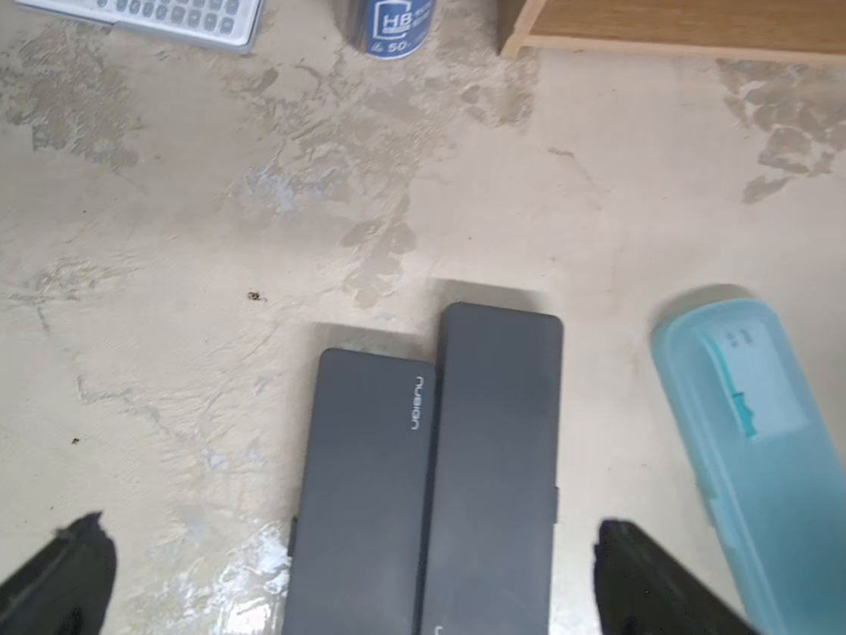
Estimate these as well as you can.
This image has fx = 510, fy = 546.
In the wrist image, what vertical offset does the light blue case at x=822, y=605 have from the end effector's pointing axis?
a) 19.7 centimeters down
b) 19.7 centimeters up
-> a
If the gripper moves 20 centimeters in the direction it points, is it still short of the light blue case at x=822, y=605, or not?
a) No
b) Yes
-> a
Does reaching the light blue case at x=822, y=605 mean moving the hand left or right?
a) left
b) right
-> b
